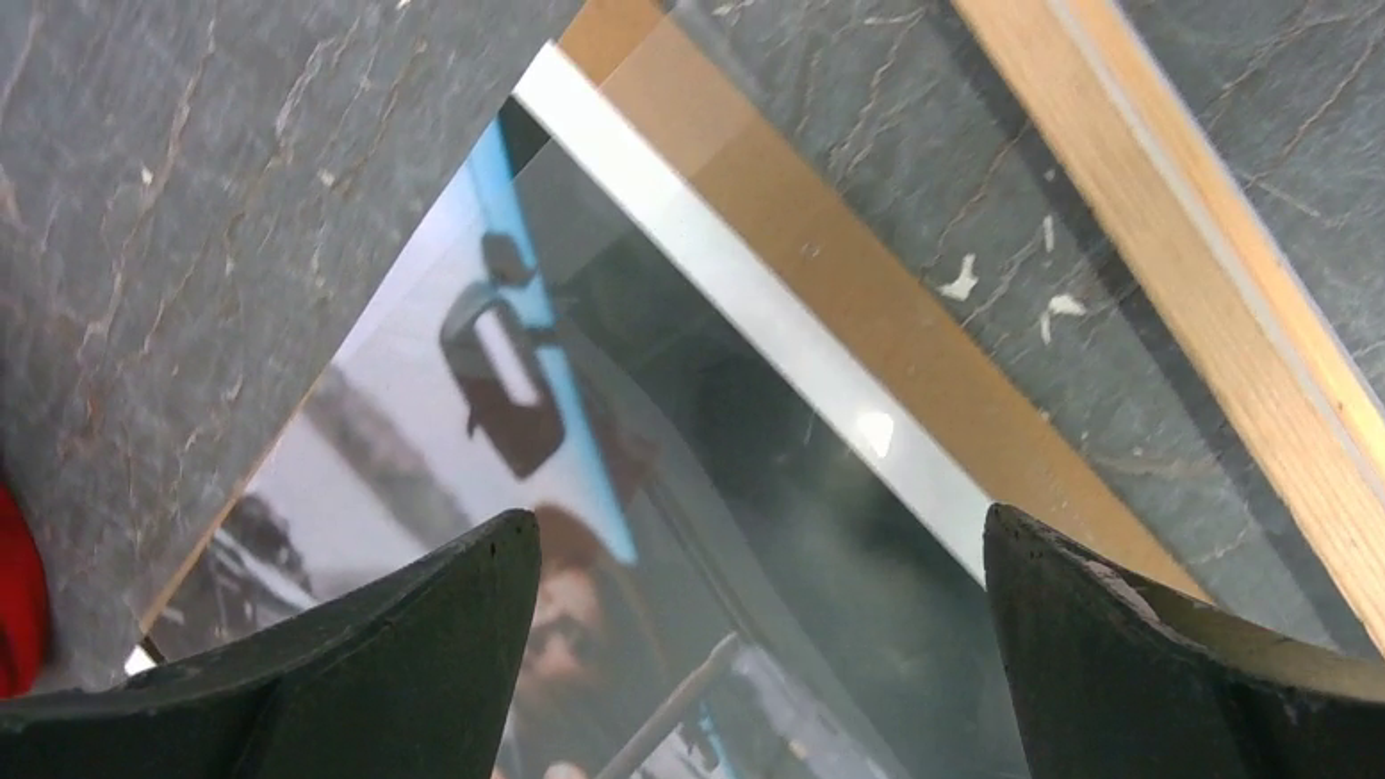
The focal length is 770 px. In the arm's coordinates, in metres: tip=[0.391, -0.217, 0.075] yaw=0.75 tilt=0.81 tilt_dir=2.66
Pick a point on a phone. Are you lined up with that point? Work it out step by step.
Phone: at (742, 776)
Where the gripper would land, going straight down: (831, 472)
Gap right in the picture ≈ -0.029 m
Gap up in the picture ≈ -0.094 m
Picture right, in the arm's axes = (cos(yaw), sin(yaw)) = (cos(0.75), sin(0.75)) = (0.732, 0.682)
Picture up, in the arm's axes = (-sin(yaw), cos(yaw)) = (-0.682, 0.732)
Move = gap right * picture right + gap up * picture up = -0.029 * (0.732, 0.682) + (-0.094) * (-0.682, 0.732) = (0.043, -0.089) m
New position = tip + move = (0.391, -0.217) + (0.043, -0.089) = (0.434, -0.306) m
Length of the move = sqrt(0.043^2 + (-0.089)^2) = 0.099 m
Lined up (within 0.02 m)? 0.099 >= 0.02, so no
